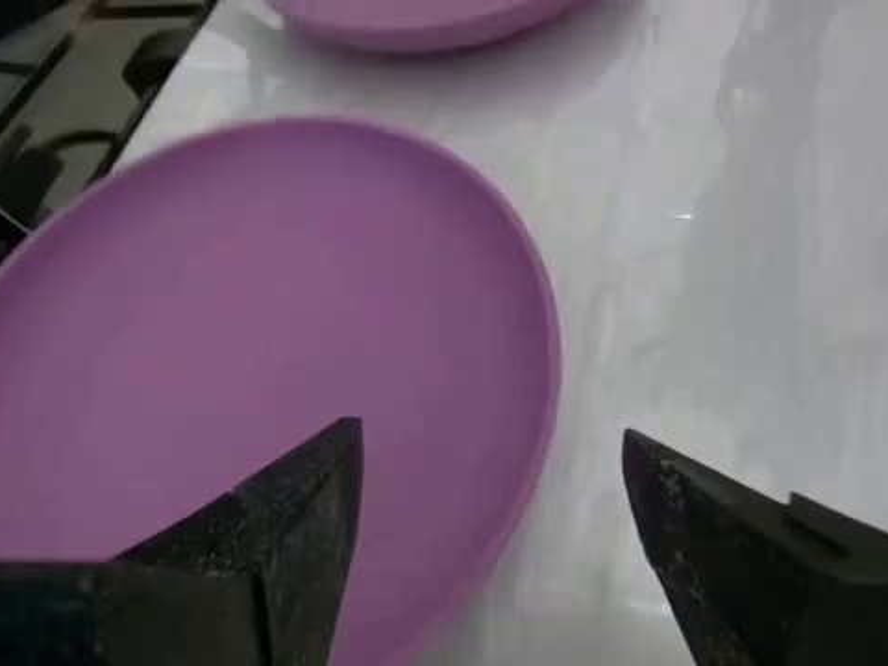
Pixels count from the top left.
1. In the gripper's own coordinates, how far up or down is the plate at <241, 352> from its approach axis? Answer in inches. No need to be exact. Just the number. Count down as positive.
1
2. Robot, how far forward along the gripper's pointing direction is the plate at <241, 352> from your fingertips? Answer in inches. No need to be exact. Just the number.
4
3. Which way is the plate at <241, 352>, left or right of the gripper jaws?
left
